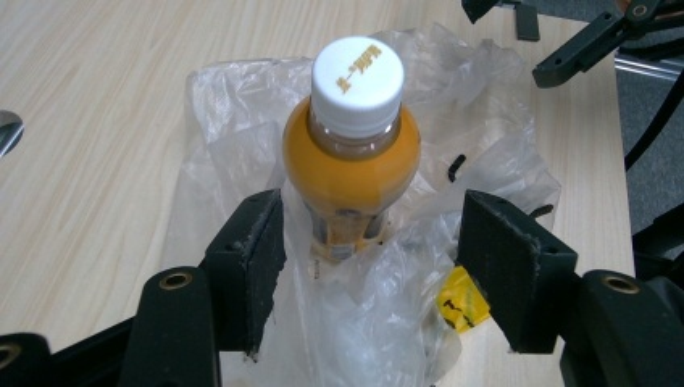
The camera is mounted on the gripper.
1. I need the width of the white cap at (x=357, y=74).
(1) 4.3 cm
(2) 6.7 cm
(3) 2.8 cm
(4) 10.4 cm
(3)
